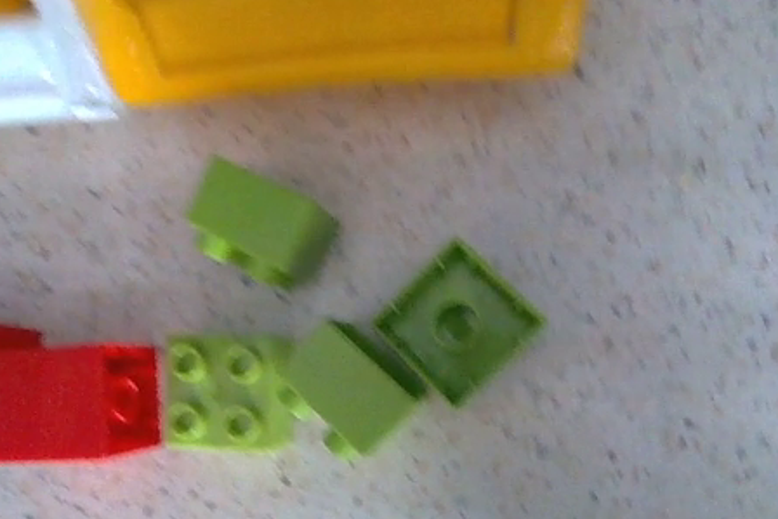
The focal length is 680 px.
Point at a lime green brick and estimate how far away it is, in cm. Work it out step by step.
Pixel: (256, 224)
Edge pixels: (196, 197), (323, 258)
Apparent size = sqrt((323 - 196)^2 + (258 - 197)^2) = 141 px
Physical size: about 3.9 cm
Distance = focal length * physical size / apparent size = 680 * 3.9 / 141 = 18.8 cm
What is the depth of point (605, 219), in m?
0.18
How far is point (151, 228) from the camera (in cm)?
21.4
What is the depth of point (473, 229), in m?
0.19
